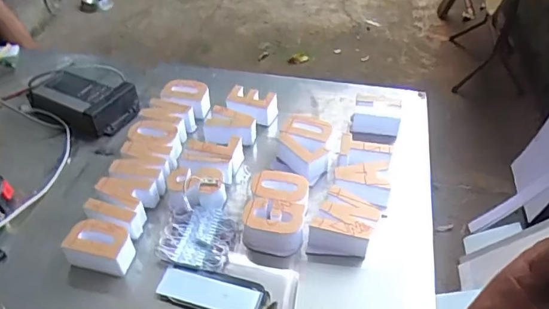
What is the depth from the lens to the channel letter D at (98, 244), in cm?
64.7
